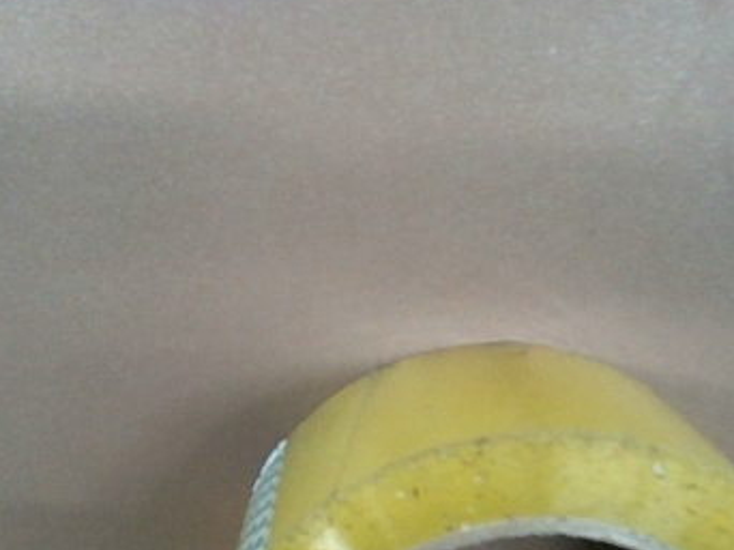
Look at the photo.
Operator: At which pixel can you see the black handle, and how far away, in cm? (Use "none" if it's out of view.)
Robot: none
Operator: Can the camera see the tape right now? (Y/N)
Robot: Y
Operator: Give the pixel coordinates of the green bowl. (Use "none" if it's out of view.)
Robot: none
